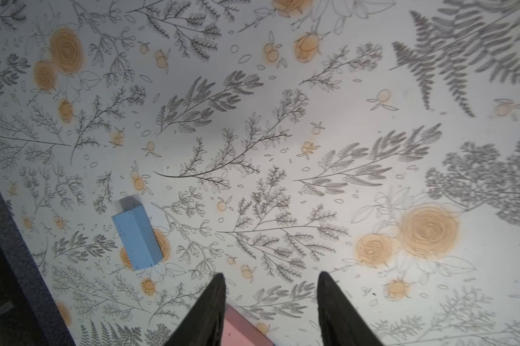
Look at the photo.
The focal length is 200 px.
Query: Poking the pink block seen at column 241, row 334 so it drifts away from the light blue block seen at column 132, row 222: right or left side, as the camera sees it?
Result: Left
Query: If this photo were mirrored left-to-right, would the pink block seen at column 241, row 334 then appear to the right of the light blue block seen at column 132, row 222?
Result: No
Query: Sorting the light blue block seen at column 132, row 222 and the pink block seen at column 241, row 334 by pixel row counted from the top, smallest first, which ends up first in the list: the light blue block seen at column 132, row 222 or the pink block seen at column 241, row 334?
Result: The light blue block
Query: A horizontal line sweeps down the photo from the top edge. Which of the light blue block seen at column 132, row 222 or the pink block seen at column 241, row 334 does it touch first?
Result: The light blue block
